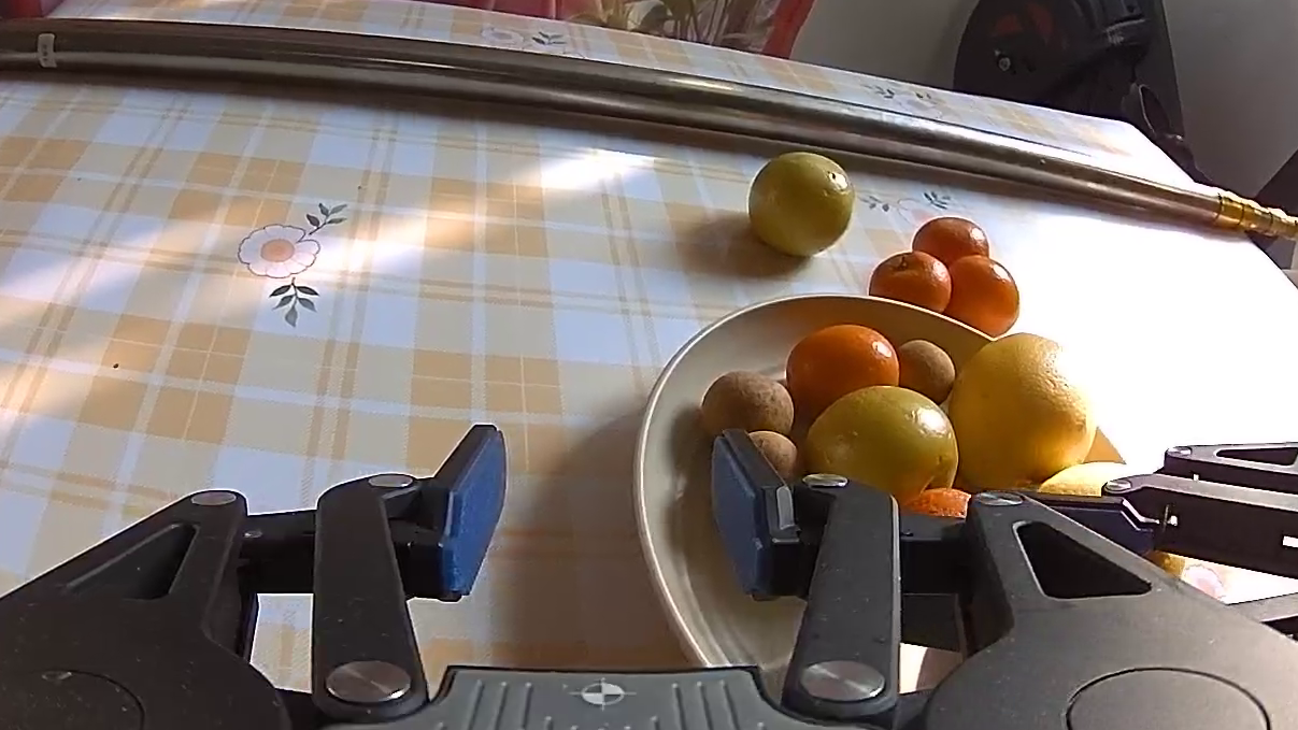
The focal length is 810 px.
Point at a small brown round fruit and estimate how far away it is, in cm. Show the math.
Position in the image: (747, 402)
Edges: (701, 406), (792, 400)
Apparent size = sqrt((792 - 701)**2 + (406 - 400)**2) = 91 px
True size ~ 2.8 cm
Depth = focal length * true size / apparent size = 810 * 2.8 / 91 = 24.9 cm
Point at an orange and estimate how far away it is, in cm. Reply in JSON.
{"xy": [909, 276], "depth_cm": 31.6}
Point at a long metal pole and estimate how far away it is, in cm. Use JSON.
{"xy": [13, 43], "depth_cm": 32.8}
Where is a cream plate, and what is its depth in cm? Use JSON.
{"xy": [724, 626], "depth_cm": 19.6}
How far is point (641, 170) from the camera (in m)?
0.384
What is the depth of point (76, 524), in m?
0.178
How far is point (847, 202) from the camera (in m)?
0.344
